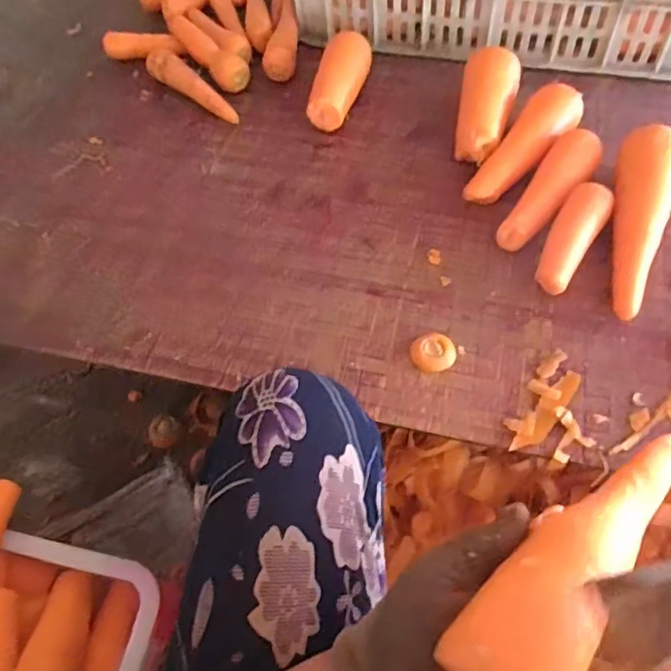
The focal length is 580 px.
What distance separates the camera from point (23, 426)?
2.988 ft

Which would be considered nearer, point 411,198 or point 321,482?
point 321,482

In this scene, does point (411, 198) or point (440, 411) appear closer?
point (440, 411)

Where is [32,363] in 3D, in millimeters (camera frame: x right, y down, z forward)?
(-481, 47, 944)

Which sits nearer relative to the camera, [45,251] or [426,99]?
[45,251]

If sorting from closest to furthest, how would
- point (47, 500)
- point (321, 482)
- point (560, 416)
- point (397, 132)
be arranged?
point (321, 482) → point (560, 416) → point (397, 132) → point (47, 500)

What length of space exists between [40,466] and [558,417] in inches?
29.85

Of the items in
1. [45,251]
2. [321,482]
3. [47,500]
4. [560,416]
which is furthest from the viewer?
[47,500]

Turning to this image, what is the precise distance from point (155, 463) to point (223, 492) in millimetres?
550

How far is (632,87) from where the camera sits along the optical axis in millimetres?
675

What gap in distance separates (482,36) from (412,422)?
0.494 meters

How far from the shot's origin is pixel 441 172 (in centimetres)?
62.5

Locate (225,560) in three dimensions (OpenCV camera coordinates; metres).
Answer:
(-0.066, 0.135, 0.344)

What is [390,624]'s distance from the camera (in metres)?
0.295

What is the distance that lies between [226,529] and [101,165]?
0.481 meters

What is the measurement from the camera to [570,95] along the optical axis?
0.588m

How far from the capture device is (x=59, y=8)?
0.838 meters

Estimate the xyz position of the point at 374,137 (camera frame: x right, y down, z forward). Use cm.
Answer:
(4.5, -22.4, 66.6)

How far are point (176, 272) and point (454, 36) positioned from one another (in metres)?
0.443

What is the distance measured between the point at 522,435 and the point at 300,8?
58.1 cm

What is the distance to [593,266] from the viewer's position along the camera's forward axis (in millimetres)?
533

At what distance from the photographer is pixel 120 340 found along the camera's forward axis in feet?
1.725

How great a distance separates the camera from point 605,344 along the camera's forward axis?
0.493 metres
